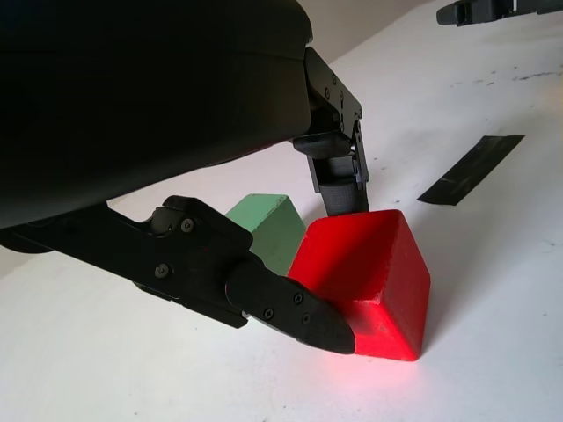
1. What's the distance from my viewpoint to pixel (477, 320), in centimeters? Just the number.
15.3
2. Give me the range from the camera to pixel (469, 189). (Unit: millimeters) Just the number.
218
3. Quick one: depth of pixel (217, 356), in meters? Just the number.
0.210
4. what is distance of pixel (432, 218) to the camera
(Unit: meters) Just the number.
0.215
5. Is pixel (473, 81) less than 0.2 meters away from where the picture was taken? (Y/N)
N
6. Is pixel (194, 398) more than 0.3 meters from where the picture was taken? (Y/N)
N
